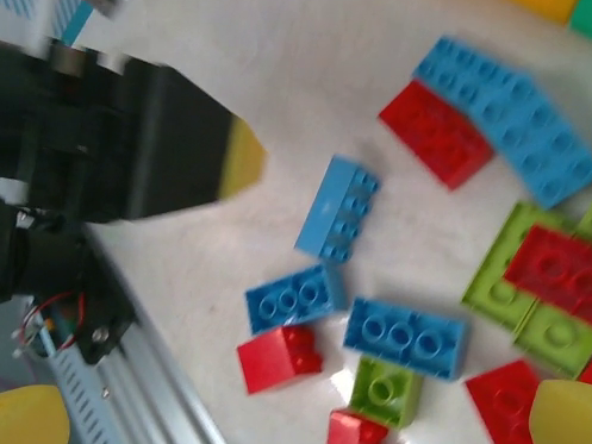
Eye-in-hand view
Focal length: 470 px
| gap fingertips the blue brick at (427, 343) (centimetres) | 17.6 |
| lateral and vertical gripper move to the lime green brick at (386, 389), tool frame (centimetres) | right by 5.2, down by 12.2 |
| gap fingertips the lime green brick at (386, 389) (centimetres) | 18.4 |
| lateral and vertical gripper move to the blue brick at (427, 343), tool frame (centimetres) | right by 7.2, down by 9.3 |
